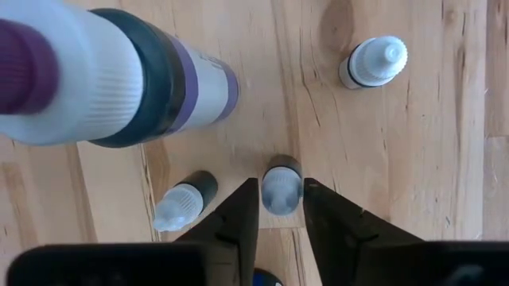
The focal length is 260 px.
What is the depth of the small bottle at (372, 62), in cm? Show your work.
Actual span ≈ 1.7 cm
Endpoints: (362, 42), (383, 84)
Apparent span = √((383 - 362)² + (84 - 42)²) = 47 px
Distance from the camera = focal length · actual span / apparent span = 260 · 1.7 / 47 = 9.4 cm
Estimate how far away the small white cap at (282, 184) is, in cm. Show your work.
Actual span ≈ 2.0 cm
Endpoints: (282, 167), (282, 214)
Apparent span = 214 - 167 = 47 px
Distance from the camera = focal length · actual span / apparent span = 260 · 2.0 / 47 = 11.1 cm
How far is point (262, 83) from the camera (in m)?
0.13
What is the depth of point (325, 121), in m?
0.13
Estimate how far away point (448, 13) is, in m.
0.12
